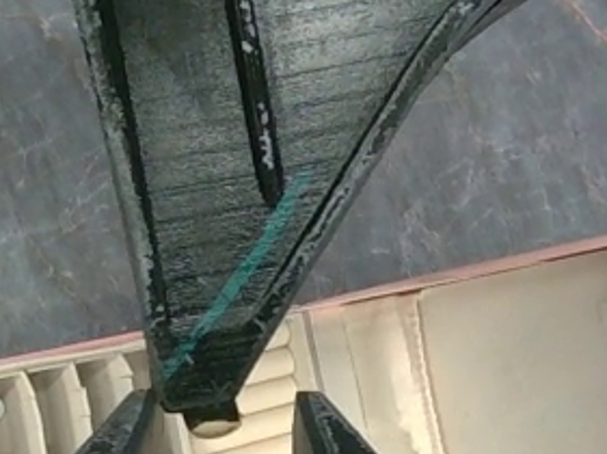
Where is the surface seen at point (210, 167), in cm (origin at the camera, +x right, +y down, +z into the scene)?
(-1.4, -0.9, 13.1)

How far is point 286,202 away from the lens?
0.131 m

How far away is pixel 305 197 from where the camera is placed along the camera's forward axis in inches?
5.17

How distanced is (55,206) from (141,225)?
12.47 inches

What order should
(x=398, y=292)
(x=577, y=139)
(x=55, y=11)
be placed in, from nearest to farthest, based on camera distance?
(x=398, y=292), (x=55, y=11), (x=577, y=139)

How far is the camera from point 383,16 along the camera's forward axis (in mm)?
135

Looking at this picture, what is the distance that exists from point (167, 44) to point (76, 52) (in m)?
0.336

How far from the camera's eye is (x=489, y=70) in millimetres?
561

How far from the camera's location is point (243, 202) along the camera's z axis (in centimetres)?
13.1

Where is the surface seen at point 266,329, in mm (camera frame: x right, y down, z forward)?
(-6, 16, 129)

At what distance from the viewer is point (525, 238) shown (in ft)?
1.802

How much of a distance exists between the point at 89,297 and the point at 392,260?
18.0cm

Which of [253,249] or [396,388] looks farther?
[396,388]

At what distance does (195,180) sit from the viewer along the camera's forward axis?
5.15 inches

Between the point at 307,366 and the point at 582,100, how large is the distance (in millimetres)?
312

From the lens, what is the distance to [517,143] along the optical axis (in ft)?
1.835

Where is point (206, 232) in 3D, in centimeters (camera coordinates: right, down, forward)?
(-1.5, 0.1, 13.0)

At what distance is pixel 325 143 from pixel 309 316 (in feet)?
0.846

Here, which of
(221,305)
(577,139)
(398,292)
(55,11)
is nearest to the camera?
(221,305)

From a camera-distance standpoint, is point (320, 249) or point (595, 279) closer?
point (320, 249)

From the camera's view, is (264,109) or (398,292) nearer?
(264,109)

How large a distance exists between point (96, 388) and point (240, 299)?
0.831 ft

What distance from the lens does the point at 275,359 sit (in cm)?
38.9
